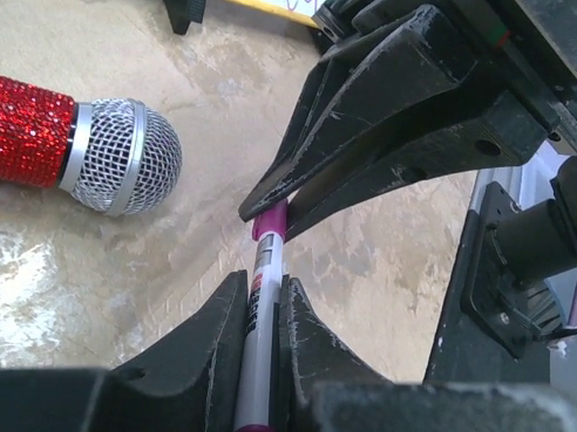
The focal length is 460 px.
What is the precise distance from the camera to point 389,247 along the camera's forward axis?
0.340 meters

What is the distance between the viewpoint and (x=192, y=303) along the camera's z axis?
0.722 feet

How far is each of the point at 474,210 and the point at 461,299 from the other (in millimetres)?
125

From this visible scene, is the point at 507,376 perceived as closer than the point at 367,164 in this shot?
No

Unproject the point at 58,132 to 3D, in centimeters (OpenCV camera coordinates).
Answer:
(-8.6, -3.1, 16.9)

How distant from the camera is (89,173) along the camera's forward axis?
6.94 inches

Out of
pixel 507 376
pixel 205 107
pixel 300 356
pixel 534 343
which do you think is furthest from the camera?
pixel 534 343

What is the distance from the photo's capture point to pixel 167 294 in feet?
0.701

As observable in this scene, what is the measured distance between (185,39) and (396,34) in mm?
214

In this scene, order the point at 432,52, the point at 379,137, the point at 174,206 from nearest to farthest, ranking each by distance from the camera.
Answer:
the point at 432,52
the point at 379,137
the point at 174,206

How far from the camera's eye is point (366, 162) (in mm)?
171

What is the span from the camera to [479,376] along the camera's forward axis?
12.91 inches

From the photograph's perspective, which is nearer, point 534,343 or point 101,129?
point 101,129

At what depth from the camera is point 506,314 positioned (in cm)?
37.5

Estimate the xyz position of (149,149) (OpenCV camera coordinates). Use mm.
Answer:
(-56, -27, 183)

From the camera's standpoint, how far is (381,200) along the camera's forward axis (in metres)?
0.361

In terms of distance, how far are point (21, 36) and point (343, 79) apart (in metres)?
0.163

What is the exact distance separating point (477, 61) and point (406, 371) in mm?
220

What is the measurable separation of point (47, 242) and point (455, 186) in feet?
1.248

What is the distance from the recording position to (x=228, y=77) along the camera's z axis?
31.1 cm

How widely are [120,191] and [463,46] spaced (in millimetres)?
133

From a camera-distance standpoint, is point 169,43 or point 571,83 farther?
point 169,43

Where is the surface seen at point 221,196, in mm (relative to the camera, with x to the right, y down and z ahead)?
(-38, -11, 261)
